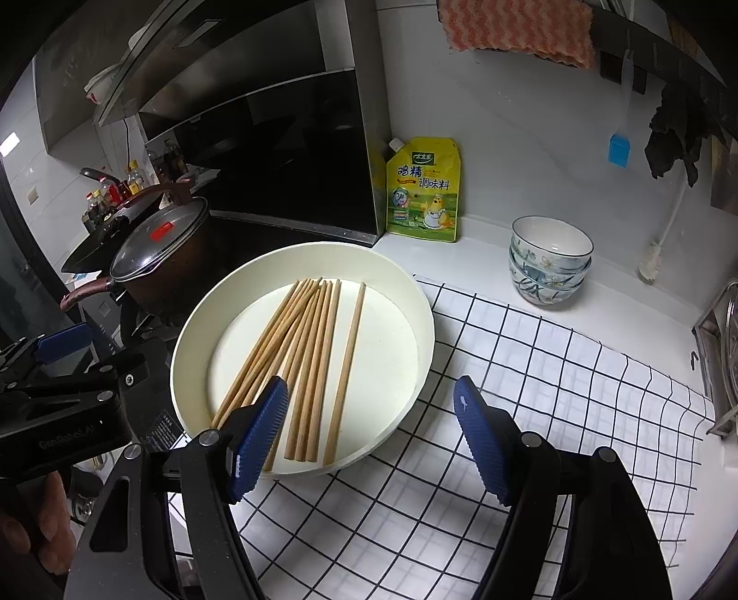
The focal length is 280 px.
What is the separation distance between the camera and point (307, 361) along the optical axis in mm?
308

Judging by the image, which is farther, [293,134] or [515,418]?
[293,134]

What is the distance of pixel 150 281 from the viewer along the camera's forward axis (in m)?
0.287

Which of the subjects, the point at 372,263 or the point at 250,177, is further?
the point at 250,177

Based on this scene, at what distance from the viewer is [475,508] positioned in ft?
0.691

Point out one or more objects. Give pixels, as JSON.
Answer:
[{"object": "metal rack", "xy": [719, 350]}]

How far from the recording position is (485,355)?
0.316 meters

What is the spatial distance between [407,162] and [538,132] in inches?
8.56

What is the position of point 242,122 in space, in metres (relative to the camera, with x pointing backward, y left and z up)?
(-0.408, 0.245, 0.367)

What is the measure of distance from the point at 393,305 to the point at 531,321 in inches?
7.05

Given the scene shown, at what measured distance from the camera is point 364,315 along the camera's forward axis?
1.139 feet

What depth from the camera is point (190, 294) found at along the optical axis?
1.130ft

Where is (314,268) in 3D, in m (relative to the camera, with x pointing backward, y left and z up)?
(-0.384, 0.078, 0.063)

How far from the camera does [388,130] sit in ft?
1.293

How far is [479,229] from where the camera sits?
0.444 metres

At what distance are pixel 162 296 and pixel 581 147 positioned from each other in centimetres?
61.6

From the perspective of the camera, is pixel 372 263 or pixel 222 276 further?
pixel 222 276

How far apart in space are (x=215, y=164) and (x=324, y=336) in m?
0.545
